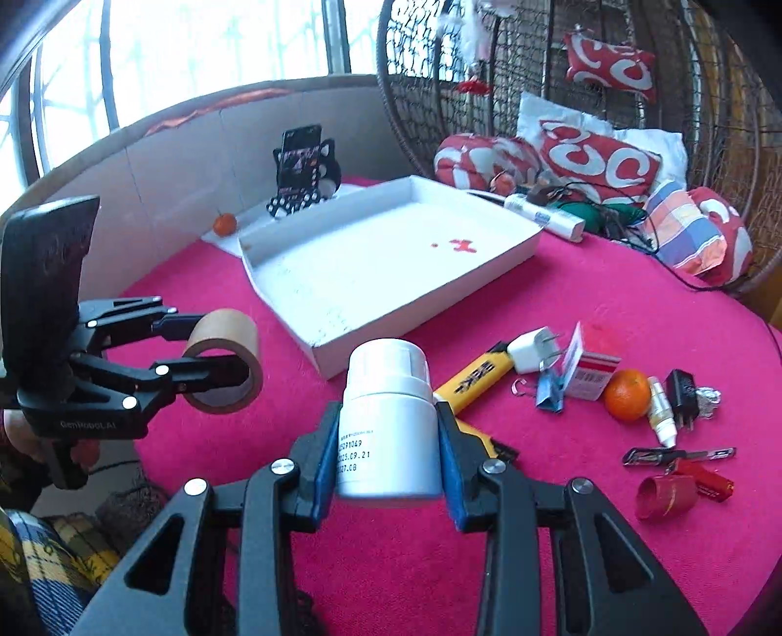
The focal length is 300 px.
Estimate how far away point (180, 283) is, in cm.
37.6
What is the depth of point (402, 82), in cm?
51.3
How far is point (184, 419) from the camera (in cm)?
20.8
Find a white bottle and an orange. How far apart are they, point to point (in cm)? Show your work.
White bottle: at (389, 440), depth: about 8.4 cm
Orange: at (628, 394), depth: about 15.9 cm
Gap across the image: about 17.0 cm
Depth gap = 15.9 - 8.4 = 7.5 cm
Total distance = sqrt(gap across the image^2 + depth gap^2) = sqrt(17.0^2 + 7.5^2) = 18.6 cm
